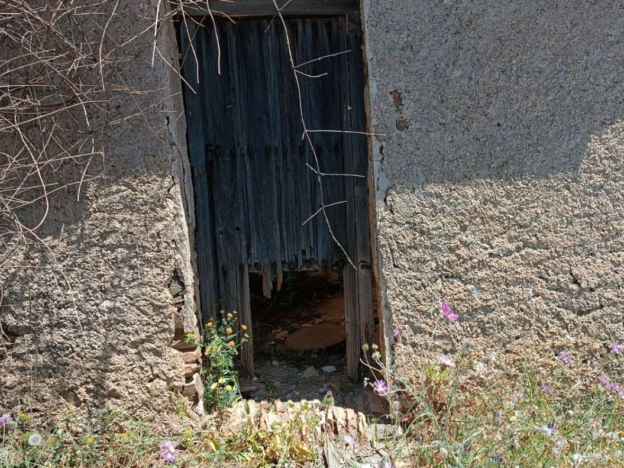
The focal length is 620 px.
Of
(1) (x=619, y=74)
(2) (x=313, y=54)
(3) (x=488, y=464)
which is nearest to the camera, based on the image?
(3) (x=488, y=464)

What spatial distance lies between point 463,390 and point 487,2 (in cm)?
179

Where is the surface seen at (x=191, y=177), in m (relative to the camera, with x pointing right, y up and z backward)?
(-0.61, 0.29, -3.22)

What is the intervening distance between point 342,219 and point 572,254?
46.7 inches

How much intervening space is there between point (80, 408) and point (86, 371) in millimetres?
188

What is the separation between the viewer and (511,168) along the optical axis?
279 centimetres

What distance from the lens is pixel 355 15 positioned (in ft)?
10.5

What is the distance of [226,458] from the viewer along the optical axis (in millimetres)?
2926

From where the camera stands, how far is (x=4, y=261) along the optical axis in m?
2.94

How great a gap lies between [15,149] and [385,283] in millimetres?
1795

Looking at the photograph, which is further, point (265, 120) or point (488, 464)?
point (265, 120)

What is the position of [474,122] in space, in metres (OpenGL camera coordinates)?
(0.75, 0.51, -2.79)

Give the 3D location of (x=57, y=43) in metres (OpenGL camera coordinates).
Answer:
(-1.13, 0.85, -2.86)

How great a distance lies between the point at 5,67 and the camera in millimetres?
2887

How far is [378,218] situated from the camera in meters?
2.87

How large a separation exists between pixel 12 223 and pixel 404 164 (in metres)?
1.82

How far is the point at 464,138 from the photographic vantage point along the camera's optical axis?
2.80m

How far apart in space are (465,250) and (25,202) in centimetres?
200

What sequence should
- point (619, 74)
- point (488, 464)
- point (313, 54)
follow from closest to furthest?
point (488, 464) < point (619, 74) < point (313, 54)

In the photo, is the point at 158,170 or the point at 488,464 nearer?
the point at 488,464

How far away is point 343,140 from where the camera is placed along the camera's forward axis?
328cm

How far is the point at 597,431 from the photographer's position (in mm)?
2449
